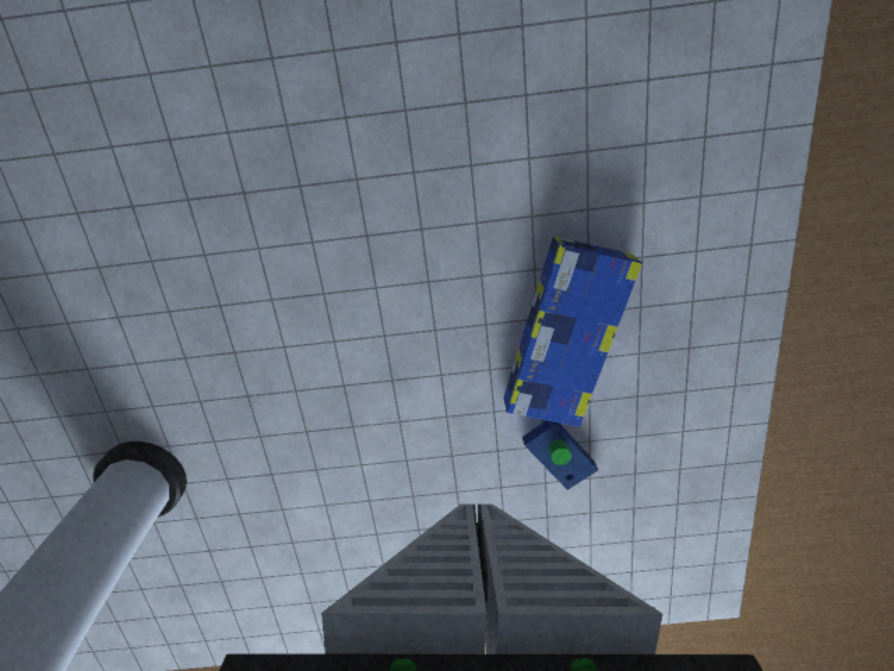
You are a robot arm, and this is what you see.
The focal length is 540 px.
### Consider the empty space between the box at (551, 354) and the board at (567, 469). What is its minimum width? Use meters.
About 0.010 m

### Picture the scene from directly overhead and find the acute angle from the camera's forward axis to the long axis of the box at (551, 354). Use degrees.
About 15°

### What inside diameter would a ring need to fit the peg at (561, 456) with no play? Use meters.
About 0.020 m

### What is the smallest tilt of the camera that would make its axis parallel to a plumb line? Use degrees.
About 24°

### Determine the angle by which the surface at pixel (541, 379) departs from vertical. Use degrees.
About 90°

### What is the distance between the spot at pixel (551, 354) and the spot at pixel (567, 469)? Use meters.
About 0.147 m

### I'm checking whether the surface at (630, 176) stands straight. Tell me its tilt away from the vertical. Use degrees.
About 90°

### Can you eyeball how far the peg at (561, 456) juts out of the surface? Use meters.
About 0.015 m

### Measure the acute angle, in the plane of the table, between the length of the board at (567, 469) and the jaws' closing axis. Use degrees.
About 49°

